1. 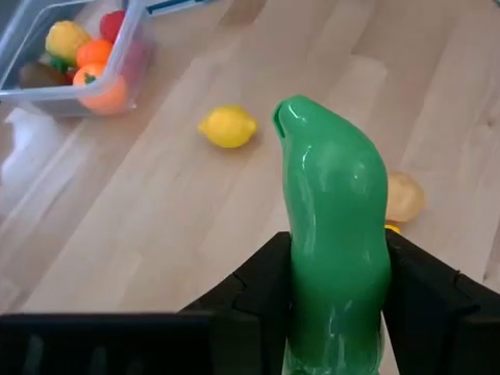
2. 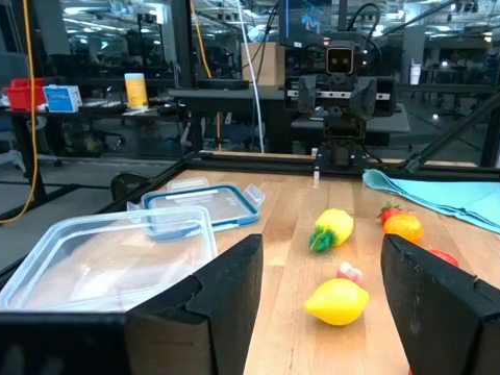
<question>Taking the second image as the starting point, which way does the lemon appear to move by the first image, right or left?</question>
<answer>left</answer>
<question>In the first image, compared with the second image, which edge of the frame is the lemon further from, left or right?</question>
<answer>right</answer>
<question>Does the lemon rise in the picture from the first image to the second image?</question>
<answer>no</answer>
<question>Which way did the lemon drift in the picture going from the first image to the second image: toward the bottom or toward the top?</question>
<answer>toward the bottom</answer>
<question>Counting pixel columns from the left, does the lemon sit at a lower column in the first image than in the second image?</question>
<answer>yes</answer>
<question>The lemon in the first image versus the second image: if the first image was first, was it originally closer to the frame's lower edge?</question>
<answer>no</answer>
